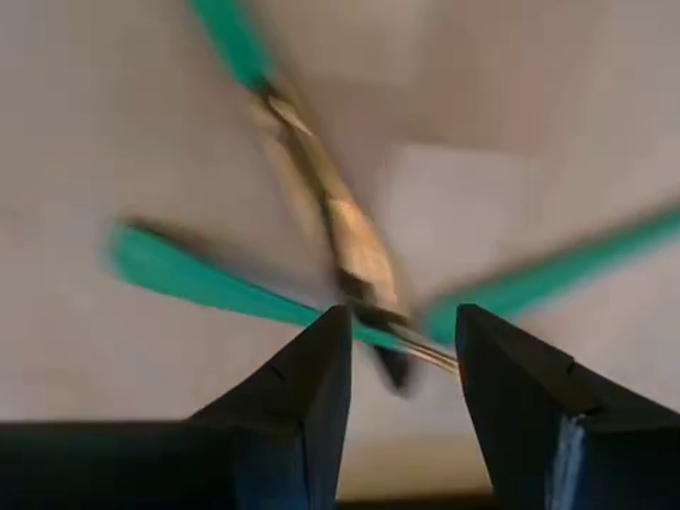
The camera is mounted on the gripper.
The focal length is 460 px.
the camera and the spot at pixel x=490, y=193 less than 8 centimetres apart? No
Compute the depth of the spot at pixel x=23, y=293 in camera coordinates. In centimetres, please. 14.1 centimetres
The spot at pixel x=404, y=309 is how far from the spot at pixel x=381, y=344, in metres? 0.017 metres
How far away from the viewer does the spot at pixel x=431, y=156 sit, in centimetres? 13.1 centimetres
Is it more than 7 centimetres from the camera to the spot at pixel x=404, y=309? Yes
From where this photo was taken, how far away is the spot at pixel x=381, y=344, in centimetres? 17.1 centimetres
